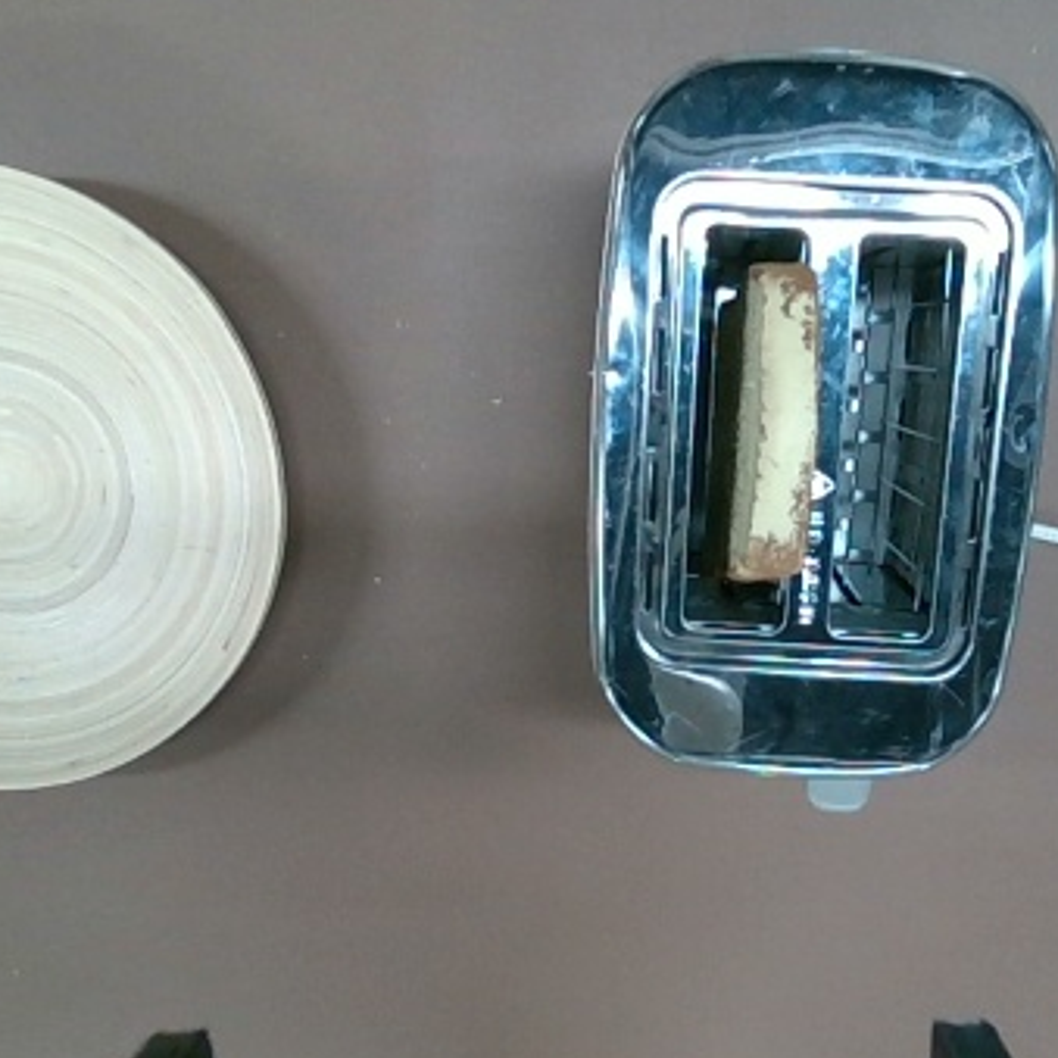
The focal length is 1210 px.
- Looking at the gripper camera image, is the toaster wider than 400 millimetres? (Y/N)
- N
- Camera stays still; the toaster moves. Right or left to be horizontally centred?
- left
